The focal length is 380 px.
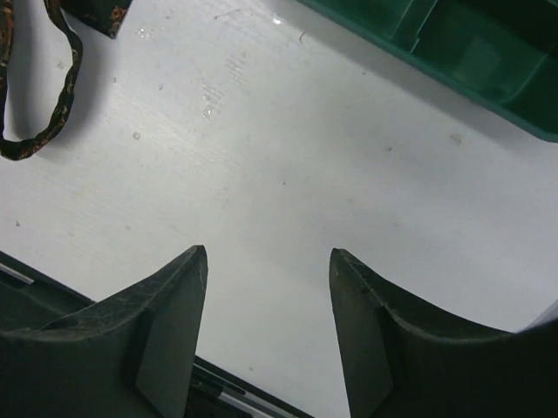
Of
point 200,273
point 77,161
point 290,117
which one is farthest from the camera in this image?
point 77,161

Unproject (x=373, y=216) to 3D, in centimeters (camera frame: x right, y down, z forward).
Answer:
(8.2, 0.6, 33.2)

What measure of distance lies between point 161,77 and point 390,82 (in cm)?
17.9

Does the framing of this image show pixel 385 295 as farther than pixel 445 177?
No

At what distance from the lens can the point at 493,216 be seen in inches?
12.87

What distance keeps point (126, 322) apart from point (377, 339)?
0.052m

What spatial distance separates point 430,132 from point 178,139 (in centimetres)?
20.6

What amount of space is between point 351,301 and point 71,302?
1.199ft

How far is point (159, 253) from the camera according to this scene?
0.355m

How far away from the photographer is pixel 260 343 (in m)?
0.386

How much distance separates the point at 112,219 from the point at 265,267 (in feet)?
0.483

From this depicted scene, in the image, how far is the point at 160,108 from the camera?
1.005ft

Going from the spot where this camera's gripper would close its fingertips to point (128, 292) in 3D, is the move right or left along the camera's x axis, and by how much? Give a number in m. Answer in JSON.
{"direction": "left", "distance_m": 0.033}

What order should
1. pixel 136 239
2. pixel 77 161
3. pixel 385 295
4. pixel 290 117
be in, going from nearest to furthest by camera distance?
pixel 385 295
pixel 290 117
pixel 77 161
pixel 136 239

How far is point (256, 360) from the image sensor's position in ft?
1.295

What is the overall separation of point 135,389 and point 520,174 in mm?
339

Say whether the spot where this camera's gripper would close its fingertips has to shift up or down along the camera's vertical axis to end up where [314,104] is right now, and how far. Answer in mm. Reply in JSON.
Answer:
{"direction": "up", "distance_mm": 101}

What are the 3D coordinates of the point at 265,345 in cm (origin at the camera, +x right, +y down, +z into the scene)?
(-1.4, 14.0, 38.7)

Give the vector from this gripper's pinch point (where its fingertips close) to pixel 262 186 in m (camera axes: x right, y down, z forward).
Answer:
(-0.009, -0.037, 0.177)

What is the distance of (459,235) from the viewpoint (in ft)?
1.099

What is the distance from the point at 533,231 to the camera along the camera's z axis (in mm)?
331

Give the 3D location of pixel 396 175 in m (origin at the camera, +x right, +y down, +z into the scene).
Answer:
(0.098, -0.028, 0.318)

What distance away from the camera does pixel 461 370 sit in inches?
1.95

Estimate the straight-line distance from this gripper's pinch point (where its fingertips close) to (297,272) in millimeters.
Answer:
211

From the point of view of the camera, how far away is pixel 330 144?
311 millimetres

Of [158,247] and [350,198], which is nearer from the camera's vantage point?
[350,198]

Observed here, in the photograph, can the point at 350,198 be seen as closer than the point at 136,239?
Yes
